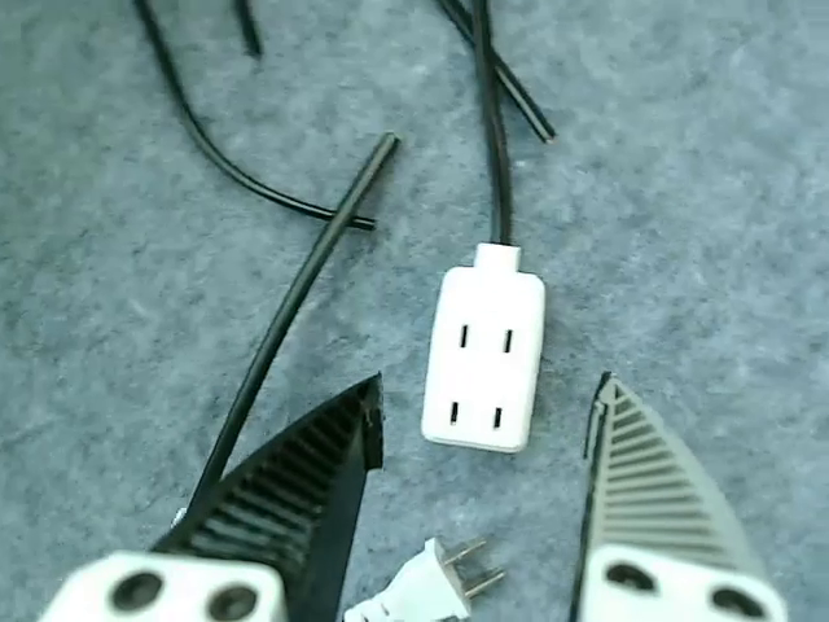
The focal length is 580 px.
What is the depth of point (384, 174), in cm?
17.4
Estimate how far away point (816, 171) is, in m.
0.166
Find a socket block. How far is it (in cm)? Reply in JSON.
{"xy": [481, 358], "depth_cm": 16.0}
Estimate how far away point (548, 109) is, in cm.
16.9
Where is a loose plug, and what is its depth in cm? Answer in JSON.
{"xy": [433, 579], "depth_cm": 18.0}
